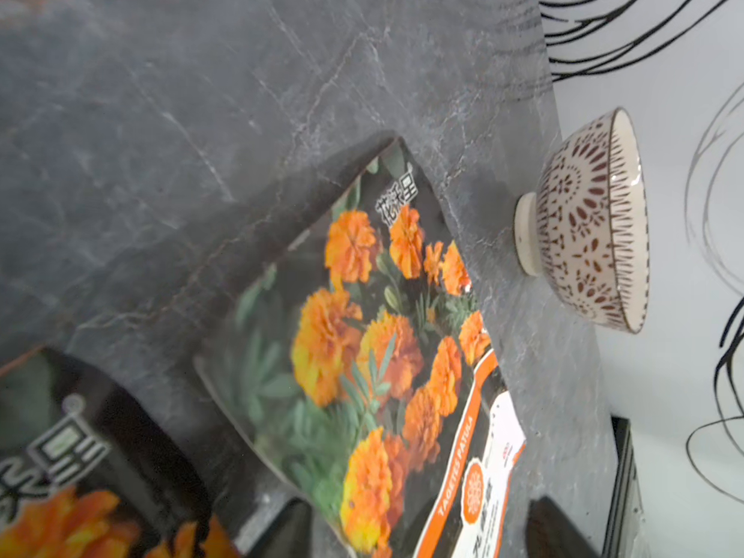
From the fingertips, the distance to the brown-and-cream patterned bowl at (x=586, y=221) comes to 141 mm.
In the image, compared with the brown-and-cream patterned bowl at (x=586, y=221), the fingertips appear lower.
